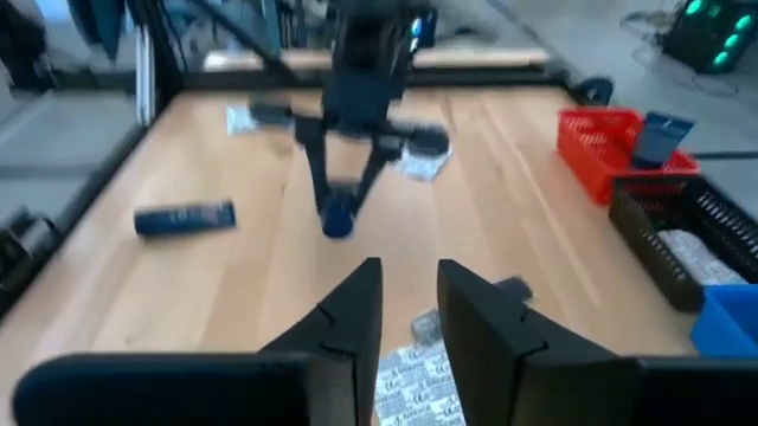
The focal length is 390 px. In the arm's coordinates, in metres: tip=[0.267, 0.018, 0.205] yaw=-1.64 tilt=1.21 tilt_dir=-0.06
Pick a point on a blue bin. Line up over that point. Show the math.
Blue bin: at (725, 330)
Going straight down, the gripper lands: below the image
Offset right in the image ≈ 0.258 m
Offset up in the image ≈ 0.093 m
Image right, in the arm's axes = (cos(yaw), sin(yaw)) = (cos(-1.64), sin(-1.64)) = (-0.069, -0.998)
Image up, in the arm's axes = (-sin(yaw), cos(yaw)) = (0.998, -0.069)
Move = offset right · image right + offset up · image up = 0.258 · (-0.069, -0.998) + 0.093 · (0.998, -0.069) = (0.075, -0.264) m
Target = tip + move = (0.267, 0.018) + (0.075, -0.264) = (0.342, -0.246) m
Length of the move = √(0.075² + (-0.264)²) = 0.274 m
Lined up to begin with (within 0.02 m)? 0.274 ≥ 0.02, so no
